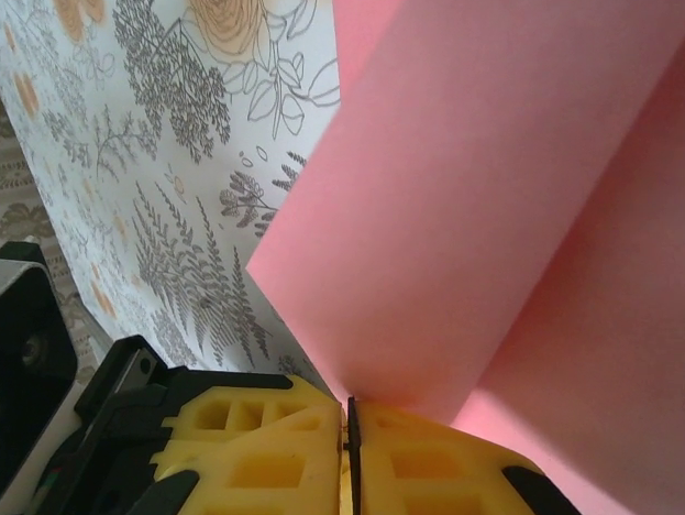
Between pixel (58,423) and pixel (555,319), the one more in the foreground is pixel (555,319).
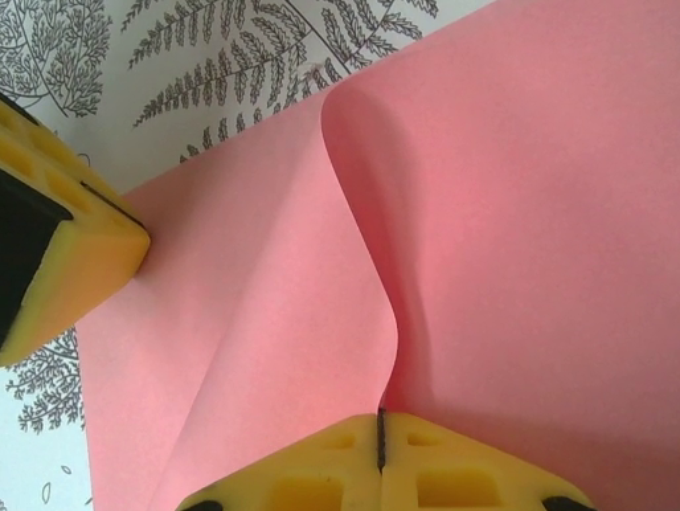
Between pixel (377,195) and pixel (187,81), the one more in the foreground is pixel (377,195).
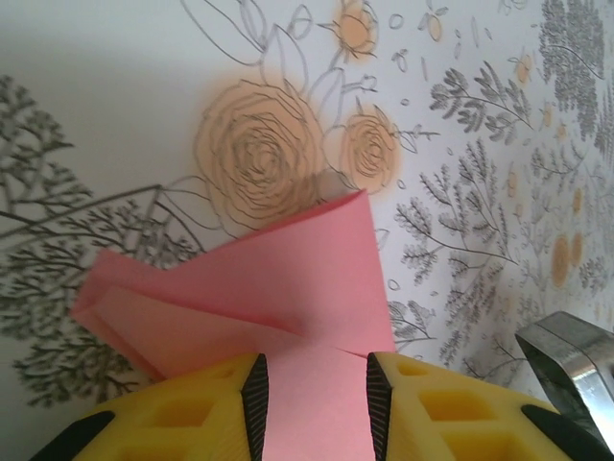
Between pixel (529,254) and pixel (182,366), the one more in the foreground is pixel (182,366).
